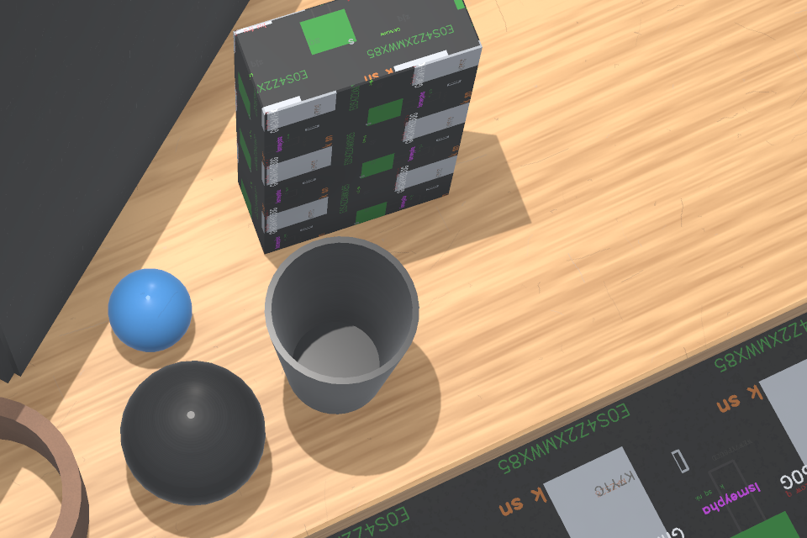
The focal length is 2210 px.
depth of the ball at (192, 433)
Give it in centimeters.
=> Approx. 98.3cm.
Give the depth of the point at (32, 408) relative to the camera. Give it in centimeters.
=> Approx. 100.0cm.
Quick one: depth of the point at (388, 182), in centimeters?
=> Approx. 104.6cm.
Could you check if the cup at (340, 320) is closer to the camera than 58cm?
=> No.
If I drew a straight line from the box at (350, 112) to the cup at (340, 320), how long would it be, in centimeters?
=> Approx. 15.6cm.
